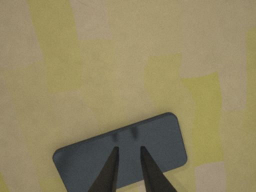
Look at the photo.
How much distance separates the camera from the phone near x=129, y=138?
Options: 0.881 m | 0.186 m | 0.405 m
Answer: 0.186 m
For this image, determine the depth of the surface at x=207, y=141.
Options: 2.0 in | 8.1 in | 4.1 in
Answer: 8.1 in
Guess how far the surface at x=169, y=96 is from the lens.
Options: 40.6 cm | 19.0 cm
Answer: 19.0 cm
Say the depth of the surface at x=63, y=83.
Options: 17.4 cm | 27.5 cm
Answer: 17.4 cm
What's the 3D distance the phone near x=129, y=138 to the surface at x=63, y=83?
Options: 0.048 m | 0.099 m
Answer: 0.099 m
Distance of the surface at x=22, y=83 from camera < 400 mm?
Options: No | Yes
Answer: Yes
